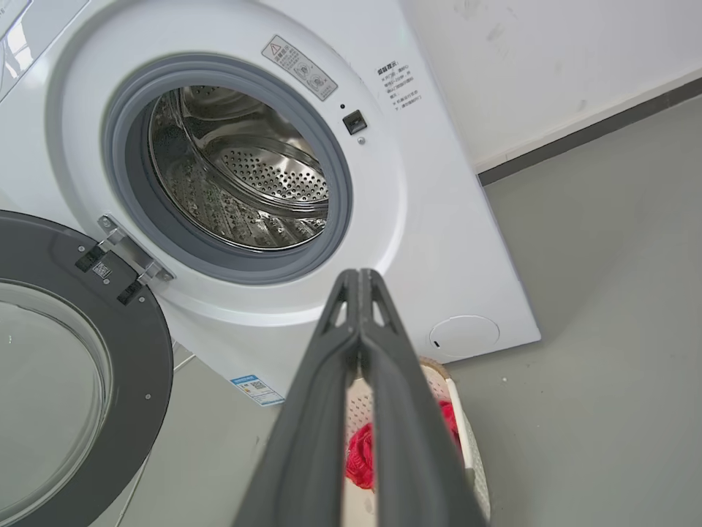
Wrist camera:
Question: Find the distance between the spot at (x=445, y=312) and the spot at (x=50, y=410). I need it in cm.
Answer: approx 57.7 cm

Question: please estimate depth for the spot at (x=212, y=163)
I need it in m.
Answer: Close to 0.884 m.

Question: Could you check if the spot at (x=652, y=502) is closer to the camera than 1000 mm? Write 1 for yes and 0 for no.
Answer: 1

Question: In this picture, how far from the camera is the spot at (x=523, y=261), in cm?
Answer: The spot at (x=523, y=261) sits about 77.6 cm away.

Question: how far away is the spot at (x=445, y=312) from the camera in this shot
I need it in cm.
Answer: Its depth is about 57.2 cm.

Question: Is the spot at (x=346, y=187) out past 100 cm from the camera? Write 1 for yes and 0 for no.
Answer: 0

